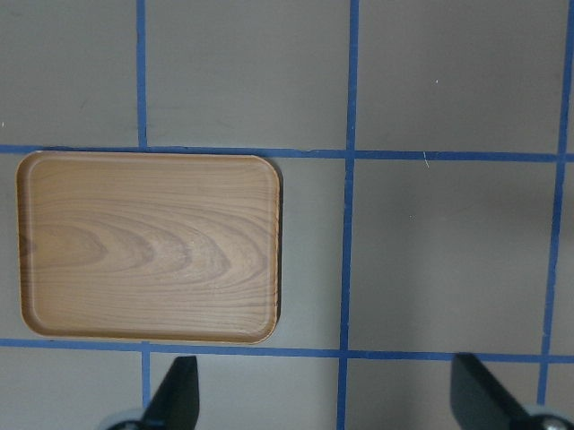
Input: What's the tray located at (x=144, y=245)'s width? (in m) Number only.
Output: 0.313
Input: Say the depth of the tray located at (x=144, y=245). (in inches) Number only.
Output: 19.7
